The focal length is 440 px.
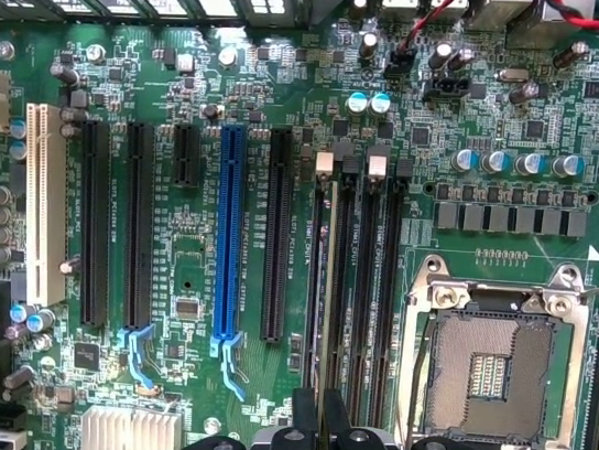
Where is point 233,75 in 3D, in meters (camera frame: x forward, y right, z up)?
(0.187, -0.028, 0.064)

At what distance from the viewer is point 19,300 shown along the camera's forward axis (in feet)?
0.64

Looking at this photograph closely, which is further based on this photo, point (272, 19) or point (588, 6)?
point (272, 19)

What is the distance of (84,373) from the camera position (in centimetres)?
19.8

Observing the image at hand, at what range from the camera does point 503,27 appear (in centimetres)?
17.7

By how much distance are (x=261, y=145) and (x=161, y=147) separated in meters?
0.04

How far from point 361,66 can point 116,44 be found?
0.11m

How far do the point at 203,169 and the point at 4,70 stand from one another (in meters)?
0.10

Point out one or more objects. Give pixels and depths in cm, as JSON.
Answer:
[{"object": "white end clip", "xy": [325, 161], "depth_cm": 16.9}, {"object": "ram", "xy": [325, 290], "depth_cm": 18.7}, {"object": "open CPU socket", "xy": [488, 373], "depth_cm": 18.9}]

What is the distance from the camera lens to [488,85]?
0.600ft

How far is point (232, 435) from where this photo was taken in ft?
0.65

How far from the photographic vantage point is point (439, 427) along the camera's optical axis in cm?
19.0

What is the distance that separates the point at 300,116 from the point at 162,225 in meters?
0.08

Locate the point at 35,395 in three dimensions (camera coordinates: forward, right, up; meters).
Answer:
(0.200, -0.127, -0.082)

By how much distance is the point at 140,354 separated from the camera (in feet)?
0.61

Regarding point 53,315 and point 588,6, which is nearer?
point 588,6

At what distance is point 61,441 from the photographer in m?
0.20
